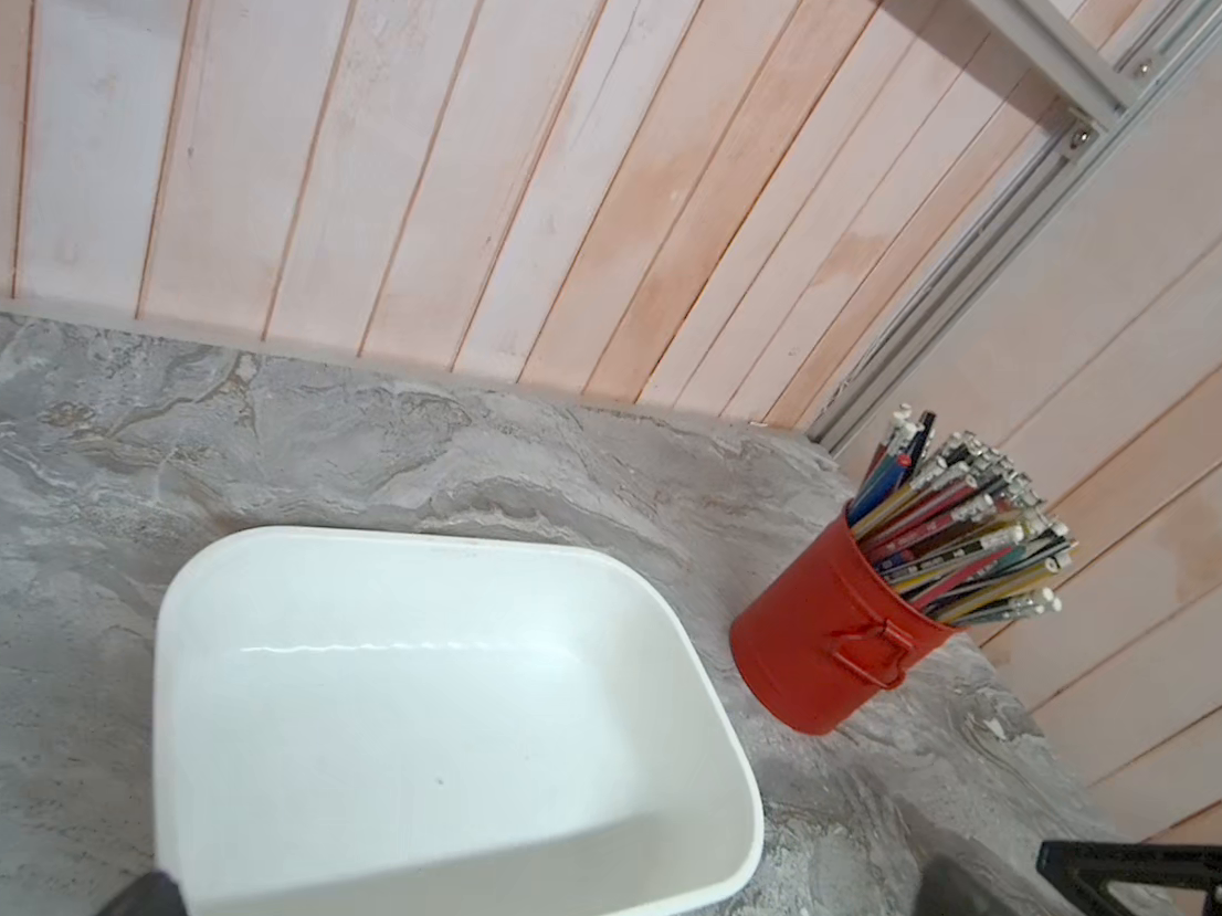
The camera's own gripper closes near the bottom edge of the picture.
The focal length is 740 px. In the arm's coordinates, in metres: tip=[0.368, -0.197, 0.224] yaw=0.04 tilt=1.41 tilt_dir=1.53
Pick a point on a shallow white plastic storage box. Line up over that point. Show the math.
Shallow white plastic storage box: at (452, 772)
Spot straight below the gripper: below the image
Gap right in the image ≈ 0.051 m
Gap up in the image ≈ 0.141 m
Image right, in the arm's axes = (cos(yaw), sin(yaw)) = (cos(0.04), sin(0.04)) = (0.999, 0.040)
Image up, in the arm's axes = (-sin(yaw), cos(yaw)) = (-0.040, 0.999)
Move = gap right × image right + gap up × image up = 0.051 × (0.999, 0.040) + 0.141 × (-0.040, 0.999) = (0.045, 0.143) m
New position = tip + move = (0.368, -0.197) + (0.045, 0.143) = (0.413, -0.054) m
Distance to move = √(0.045² + 0.143²) = 0.150 m
Lined up already (within 0.02 m)? 0.150 ≥ 0.02, so no
